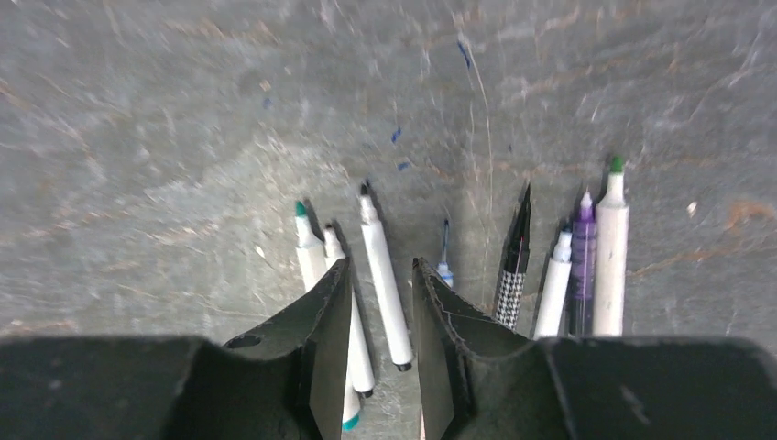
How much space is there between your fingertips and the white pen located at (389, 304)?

approx. 3.9 cm

